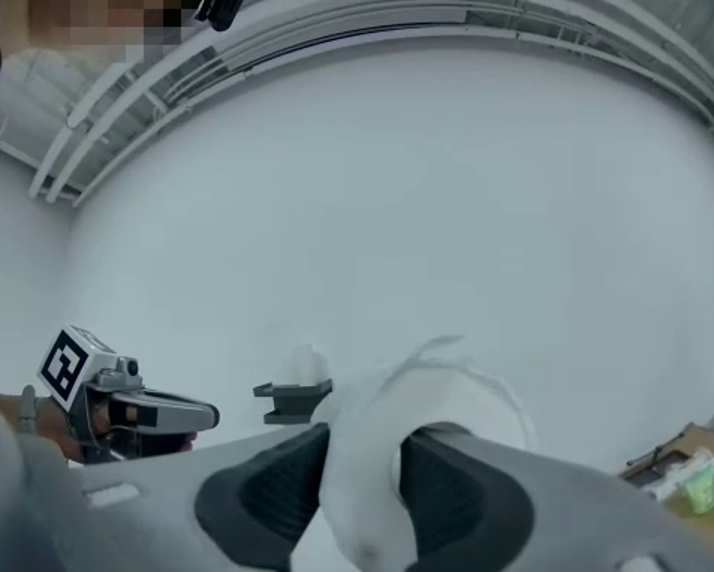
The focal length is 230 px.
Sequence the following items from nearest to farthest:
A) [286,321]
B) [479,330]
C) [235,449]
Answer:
[235,449]
[479,330]
[286,321]

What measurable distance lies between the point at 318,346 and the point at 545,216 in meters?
0.78

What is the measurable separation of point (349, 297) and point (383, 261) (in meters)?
0.13

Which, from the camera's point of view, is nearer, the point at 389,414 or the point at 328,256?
the point at 389,414

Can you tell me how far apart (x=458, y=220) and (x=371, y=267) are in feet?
0.93

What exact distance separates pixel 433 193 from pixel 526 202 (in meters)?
0.29

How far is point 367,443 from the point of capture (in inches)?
3.03

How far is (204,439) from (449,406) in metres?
0.85

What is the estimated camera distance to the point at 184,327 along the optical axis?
669 mm

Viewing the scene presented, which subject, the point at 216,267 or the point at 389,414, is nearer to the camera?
the point at 389,414

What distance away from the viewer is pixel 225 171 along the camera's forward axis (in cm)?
81.3

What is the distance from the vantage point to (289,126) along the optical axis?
81.2 centimetres

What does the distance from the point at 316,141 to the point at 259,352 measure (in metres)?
0.75

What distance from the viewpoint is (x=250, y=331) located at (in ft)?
2.03

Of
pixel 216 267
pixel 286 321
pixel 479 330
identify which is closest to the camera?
pixel 479 330

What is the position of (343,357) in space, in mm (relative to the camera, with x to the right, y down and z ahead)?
(-35, 182, 560)

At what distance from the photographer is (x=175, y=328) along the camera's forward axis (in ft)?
2.22

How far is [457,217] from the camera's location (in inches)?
24.04

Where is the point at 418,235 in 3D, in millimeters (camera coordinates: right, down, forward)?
(168, -140, 614)

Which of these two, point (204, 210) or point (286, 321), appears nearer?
point (286, 321)

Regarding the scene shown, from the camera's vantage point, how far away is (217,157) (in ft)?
2.79

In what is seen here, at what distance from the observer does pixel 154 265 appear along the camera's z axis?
2.543 ft

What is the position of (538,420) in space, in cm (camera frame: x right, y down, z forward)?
(48.0, 33.8, 43.4)
